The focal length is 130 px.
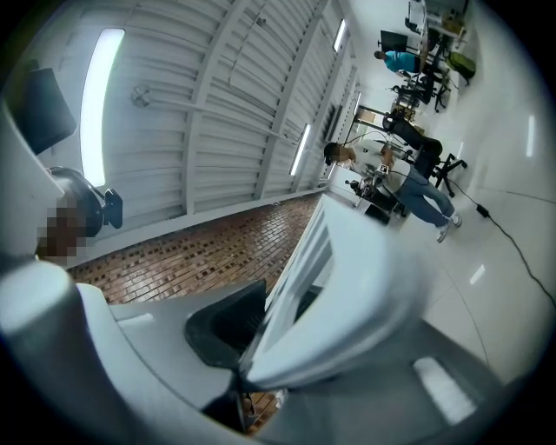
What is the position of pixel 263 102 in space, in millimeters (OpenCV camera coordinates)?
(-247, -1970, 1743)

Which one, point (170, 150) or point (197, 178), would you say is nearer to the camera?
point (170, 150)

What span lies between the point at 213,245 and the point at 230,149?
1489mm

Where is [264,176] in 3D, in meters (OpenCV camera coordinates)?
(-0.291, -0.924, 2.654)

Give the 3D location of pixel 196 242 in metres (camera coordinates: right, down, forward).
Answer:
(-0.874, 0.245, 1.260)

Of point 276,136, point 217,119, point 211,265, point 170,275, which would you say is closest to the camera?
point 170,275

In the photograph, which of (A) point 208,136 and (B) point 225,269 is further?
(A) point 208,136

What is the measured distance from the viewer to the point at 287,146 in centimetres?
289.5

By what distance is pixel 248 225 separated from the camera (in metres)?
1.84

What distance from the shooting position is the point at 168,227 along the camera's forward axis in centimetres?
128.4

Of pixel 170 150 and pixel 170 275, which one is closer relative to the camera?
pixel 170 275

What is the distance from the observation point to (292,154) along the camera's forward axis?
324.5cm

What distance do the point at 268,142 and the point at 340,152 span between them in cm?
172.1

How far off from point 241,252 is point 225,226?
49.8cm

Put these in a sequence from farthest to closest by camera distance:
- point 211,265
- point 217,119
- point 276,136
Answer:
point 276,136
point 217,119
point 211,265

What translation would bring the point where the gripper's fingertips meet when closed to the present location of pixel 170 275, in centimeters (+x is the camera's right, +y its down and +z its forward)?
(-88.5, 41.1, 75.0)

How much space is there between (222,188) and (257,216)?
0.80 metres

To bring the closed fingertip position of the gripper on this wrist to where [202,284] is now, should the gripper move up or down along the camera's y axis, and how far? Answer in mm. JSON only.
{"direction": "down", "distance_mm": 474}

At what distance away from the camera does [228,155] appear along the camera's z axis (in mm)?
1874

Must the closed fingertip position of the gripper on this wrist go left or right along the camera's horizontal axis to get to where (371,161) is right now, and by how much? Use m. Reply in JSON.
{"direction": "right", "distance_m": 0.847}

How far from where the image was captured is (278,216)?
7.664ft

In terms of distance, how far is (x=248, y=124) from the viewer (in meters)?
1.79

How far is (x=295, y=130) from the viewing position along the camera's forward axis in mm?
2806

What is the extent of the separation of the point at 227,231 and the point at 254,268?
24.69 inches

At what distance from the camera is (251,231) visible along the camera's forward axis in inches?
68.09

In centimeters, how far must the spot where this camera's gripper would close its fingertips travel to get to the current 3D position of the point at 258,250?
141.2

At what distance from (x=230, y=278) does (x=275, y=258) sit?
55.7 cm
